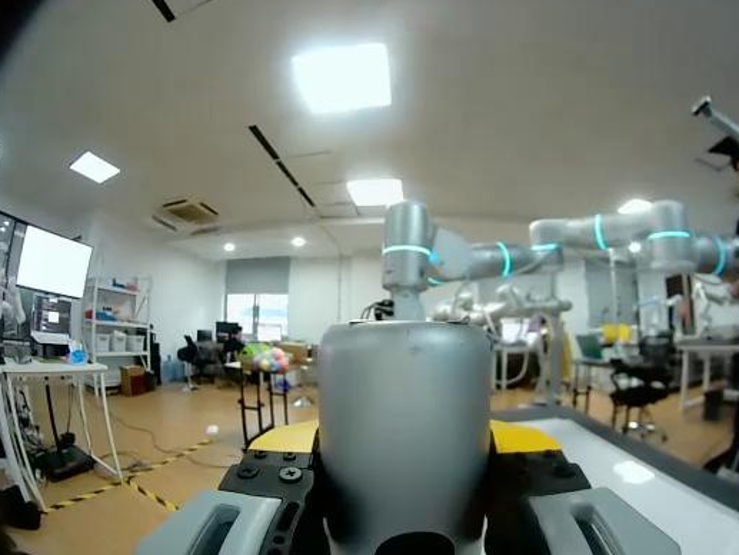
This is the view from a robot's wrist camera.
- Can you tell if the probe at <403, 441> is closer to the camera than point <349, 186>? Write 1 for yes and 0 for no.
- 1
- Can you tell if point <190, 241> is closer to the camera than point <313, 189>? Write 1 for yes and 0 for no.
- 0
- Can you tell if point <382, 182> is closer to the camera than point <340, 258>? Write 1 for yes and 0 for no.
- 1
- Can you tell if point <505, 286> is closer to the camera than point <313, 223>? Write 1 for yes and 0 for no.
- 1
